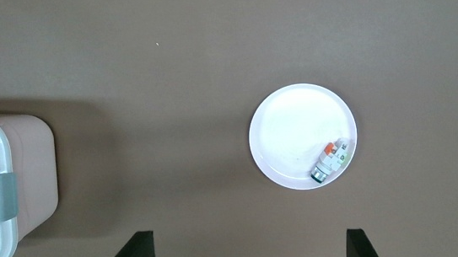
What advance is still needed to bring the fingertips level with the plate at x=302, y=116? I need it in inches.
Answer: 16.1 in along the approach axis.
Does the plate appear on the left or right relative to the tool tip?
Answer: Right, as far as I can tell.
up or down in the picture so the gripper points at the plate
Answer: It's up.
